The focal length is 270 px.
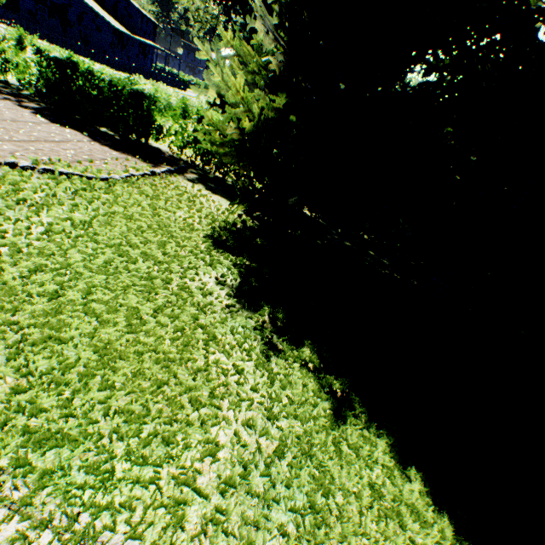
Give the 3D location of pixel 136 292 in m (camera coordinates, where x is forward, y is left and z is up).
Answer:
(3.46, 1.72, -0.25)

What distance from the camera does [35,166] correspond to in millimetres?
5359

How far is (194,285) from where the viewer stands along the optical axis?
4086mm

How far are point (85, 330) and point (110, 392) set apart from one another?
29.3 inches

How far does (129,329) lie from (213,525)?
196 centimetres

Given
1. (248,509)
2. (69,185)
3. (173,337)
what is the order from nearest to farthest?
1. (248,509)
2. (173,337)
3. (69,185)

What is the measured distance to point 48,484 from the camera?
179cm

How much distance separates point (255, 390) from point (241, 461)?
2.35 feet

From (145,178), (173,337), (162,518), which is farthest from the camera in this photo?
(145,178)

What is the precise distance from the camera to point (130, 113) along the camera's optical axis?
8.69 m

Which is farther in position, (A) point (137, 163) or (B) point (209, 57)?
(A) point (137, 163)

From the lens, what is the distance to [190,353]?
2988mm

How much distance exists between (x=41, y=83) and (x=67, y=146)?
20.7ft

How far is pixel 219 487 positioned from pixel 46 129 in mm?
9781

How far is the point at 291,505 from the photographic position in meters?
2.13

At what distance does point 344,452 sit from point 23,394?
9.20ft

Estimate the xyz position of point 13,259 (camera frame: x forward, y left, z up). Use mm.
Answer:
(3330, 3169, 161)

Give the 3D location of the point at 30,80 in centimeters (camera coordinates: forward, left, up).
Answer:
(998, 887, 703)

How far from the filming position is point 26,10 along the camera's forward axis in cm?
3456

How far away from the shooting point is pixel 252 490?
213 centimetres

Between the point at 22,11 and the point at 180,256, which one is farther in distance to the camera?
the point at 22,11

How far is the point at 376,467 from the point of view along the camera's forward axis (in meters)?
2.68
